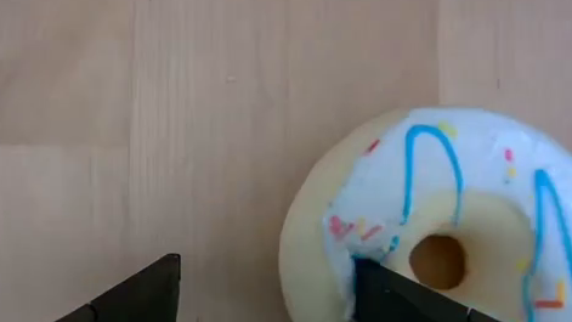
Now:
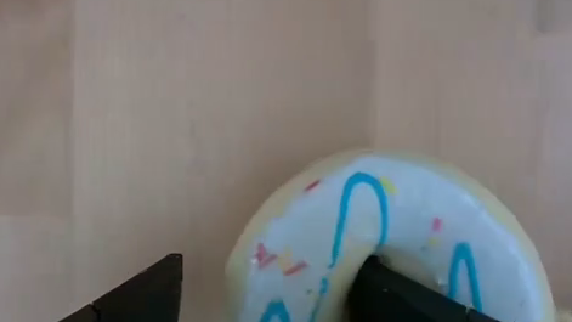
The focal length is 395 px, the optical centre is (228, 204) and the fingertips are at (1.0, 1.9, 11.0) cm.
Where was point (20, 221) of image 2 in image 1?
[71, 153]
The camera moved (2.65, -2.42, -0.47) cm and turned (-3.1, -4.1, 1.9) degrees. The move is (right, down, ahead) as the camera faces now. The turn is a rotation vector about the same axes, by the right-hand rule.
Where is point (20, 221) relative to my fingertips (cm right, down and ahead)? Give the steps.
Same point in image 1: (71, 153)
Lens distortion: small
Without the rotation = (71, 153) rotated by (3.1, 4.1, -1.9) degrees = (100, 137)
Disparity in y = 137 − 221 = -84 px
Pixels from centre = 137 − 204 = -67 px
Depth = (focal length × move down − pixels from centre × move ahead) ÷ disparity = (395 × (-2.42) − (-67) × (-0.47)) ÷ (-84) = (-955.9 − 31.49) ÷ (-84) = -987.39 ÷ (-84) = 11.8 cm
Right of the camera = (x − centre x) × depth ÷ focal length = (20 − 228) × 11.8 ÷ 395 = -6.2 cm
Down from the camera = (y − centre y) × depth ÷ focal length = (221 − 204) × 11.8 ÷ 395 = 0.5 cm
Offset = (right, down, depth) − fingertips = (-6.2, 0.5, 11.8) − (1.0, 1.9, 11.0) = (-7.2, -1.4, 0.8) cm
Between the fingers? no
